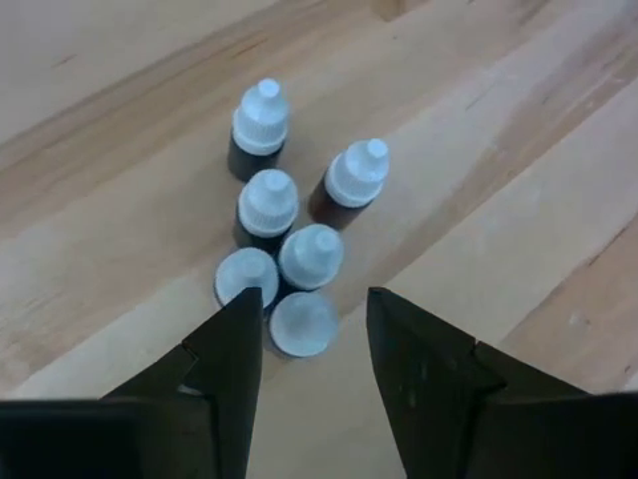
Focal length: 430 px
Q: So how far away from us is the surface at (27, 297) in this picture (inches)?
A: 5.2 in
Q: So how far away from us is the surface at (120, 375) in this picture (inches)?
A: 5.2 in
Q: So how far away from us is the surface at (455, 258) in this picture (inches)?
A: 6.9 in
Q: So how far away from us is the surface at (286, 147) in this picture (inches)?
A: 6.7 in
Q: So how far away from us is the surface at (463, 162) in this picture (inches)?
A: 7.4 in
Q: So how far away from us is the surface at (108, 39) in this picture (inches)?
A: 6.5 in
